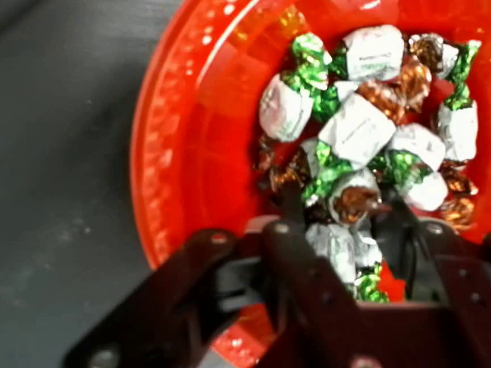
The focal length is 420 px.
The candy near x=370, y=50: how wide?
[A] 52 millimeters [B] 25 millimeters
B
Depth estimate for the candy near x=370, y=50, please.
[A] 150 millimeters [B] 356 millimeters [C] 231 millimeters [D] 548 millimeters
A
